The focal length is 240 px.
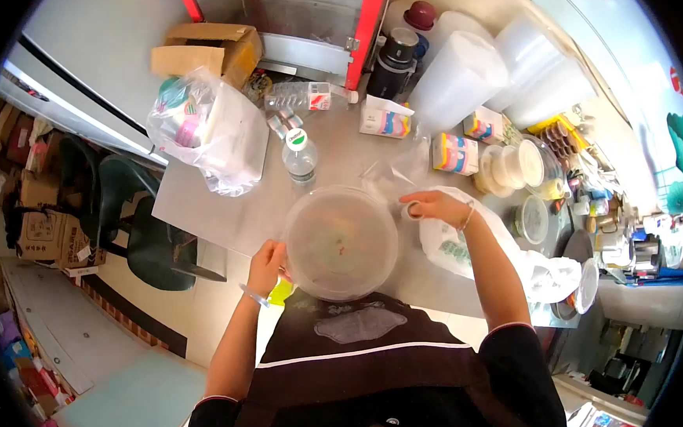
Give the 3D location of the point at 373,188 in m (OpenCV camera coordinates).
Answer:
(0.077, -0.059, 0.571)

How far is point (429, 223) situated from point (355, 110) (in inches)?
13.42

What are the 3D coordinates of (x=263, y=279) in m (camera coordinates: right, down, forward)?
(-0.140, 0.118, 0.408)

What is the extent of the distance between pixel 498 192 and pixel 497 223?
3.97 inches

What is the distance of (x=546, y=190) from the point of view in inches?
24.71

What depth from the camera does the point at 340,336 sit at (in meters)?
0.263

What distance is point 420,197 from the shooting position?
0.464m

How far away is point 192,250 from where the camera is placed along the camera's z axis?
0.766 m

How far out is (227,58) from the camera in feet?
1.146

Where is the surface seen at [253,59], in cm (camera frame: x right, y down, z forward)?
(-19.7, -34.7, 43.6)

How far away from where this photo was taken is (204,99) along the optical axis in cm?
41.1

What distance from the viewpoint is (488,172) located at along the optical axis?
0.542 metres

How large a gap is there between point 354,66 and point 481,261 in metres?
0.482

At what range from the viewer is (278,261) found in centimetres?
43.7

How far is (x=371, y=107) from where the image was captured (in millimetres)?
517
